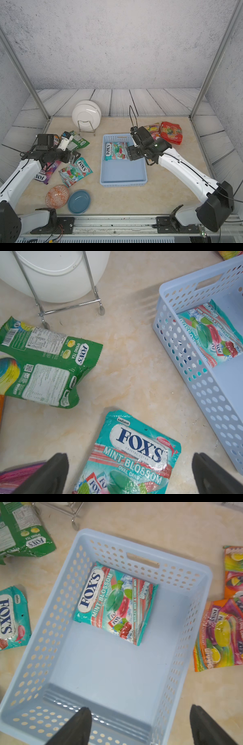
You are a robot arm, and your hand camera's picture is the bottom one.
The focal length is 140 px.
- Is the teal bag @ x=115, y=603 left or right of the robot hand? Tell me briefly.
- For the teal bag @ x=115, y=603, it's left.
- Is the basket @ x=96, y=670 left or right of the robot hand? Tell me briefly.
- For the basket @ x=96, y=670, it's left.
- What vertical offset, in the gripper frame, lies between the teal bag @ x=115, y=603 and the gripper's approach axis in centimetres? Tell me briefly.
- You need 0.9 centimetres up.
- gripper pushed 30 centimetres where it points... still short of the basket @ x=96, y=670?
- No
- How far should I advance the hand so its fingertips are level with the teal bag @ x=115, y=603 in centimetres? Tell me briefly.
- 21.7 centimetres or so.
